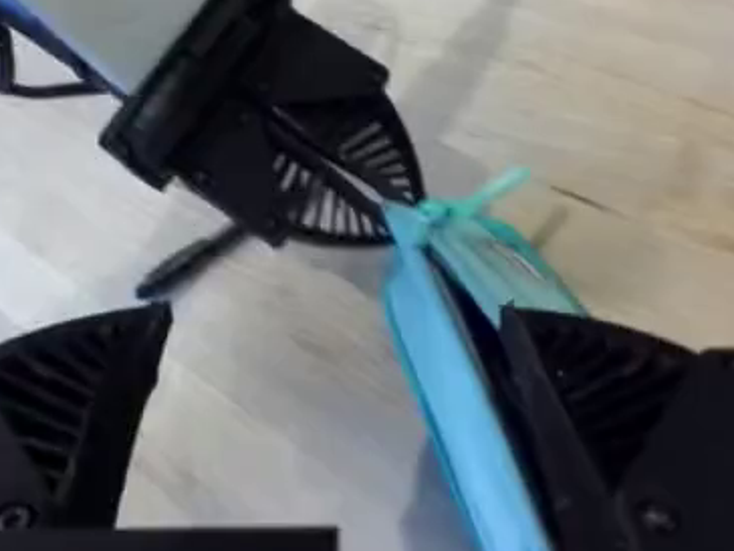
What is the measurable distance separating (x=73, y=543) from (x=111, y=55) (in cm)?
21.6

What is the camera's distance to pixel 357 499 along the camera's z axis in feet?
1.217

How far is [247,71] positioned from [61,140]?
0.307 m

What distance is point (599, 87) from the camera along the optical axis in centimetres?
38.8

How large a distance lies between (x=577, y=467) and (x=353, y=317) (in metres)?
0.274

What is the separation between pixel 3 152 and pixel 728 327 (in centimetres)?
52.2

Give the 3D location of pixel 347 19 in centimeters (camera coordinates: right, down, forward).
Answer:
(-1.3, -16.6, 47.2)

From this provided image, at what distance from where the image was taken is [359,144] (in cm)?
31.3

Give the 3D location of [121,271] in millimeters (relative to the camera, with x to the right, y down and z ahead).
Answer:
(-162, -3, 480)

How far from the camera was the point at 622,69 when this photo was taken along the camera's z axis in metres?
0.386

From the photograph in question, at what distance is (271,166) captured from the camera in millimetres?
298

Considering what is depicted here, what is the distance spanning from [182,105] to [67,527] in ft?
0.663

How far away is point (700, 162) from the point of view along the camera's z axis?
0.357 metres

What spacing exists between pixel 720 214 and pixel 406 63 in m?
0.196

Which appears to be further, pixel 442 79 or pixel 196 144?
pixel 442 79

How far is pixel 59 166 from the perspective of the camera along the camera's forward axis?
0.539 metres

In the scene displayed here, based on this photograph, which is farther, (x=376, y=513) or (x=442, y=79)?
(x=442, y=79)

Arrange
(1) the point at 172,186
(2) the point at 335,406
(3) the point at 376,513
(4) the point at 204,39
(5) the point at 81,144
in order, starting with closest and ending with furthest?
(4) the point at 204,39 < (3) the point at 376,513 < (2) the point at 335,406 < (1) the point at 172,186 < (5) the point at 81,144

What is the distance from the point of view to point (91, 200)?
1.682 ft

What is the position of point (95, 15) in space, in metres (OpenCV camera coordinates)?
(-0.098, -0.094, 0.259)

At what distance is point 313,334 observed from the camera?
0.409 meters

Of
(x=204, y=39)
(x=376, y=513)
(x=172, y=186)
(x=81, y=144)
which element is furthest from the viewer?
(x=81, y=144)

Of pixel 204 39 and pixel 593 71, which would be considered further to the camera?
pixel 593 71
